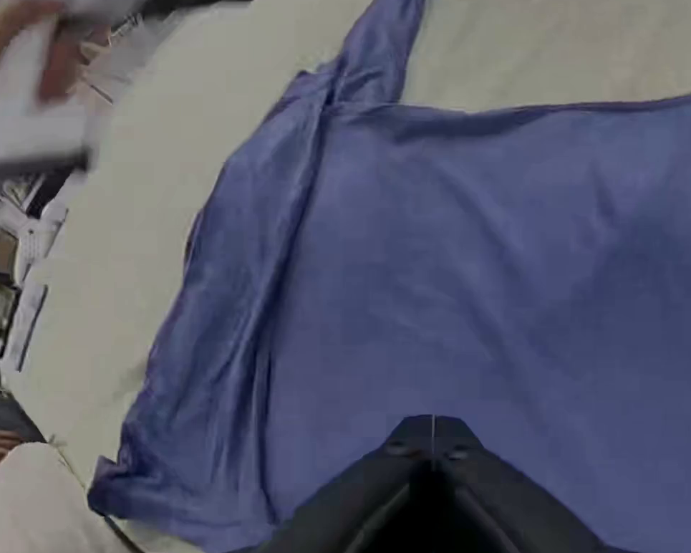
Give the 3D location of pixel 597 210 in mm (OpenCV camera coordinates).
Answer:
(149, -39, 209)

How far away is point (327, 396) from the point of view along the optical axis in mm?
252

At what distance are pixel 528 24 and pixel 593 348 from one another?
0.318 m

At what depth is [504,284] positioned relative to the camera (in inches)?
8.77

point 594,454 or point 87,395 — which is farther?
point 87,395

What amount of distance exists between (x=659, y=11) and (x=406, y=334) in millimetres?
375

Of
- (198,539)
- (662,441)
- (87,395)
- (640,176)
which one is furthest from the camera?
(87,395)

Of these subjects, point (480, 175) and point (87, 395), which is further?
point (87, 395)

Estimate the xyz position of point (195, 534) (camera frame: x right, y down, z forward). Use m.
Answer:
(-0.120, 0.189, 0.257)

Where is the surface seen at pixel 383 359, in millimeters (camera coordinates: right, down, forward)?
(22, 50, 243)

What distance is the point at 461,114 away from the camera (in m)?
0.293

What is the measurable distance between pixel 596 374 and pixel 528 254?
81 millimetres

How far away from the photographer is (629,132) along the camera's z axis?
216mm

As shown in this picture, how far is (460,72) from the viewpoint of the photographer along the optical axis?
0.327 metres

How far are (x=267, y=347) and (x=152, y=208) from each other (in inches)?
13.06

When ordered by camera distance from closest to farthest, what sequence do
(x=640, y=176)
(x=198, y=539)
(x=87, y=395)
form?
(x=640, y=176) → (x=198, y=539) → (x=87, y=395)

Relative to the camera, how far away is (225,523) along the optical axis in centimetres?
24.5

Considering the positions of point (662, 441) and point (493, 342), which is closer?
point (662, 441)

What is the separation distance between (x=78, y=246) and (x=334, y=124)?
1.767ft

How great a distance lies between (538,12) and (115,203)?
652 mm

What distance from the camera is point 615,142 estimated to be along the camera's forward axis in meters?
0.219

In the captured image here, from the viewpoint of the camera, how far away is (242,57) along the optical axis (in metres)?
0.613

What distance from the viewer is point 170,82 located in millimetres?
778
